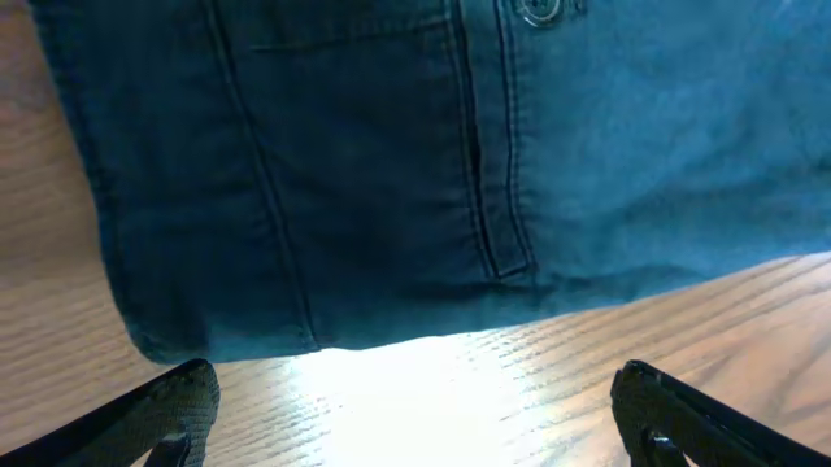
Input: From the camera's view, does the metal button seen at column 538, row 20 sit left or right of the gripper? Format: JSON
Output: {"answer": "right"}
Input: Is the navy blue denim shorts seen at column 405, row 169 more than 3.2cm from the gripper's fingertips in a straight line? Format: JSON
Output: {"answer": true}
Input: With the navy blue denim shorts seen at column 405, row 169 as the fixed target, is the metal button seen at column 538, row 20 moved down or up in the image? Format: JSON
Output: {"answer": "down"}
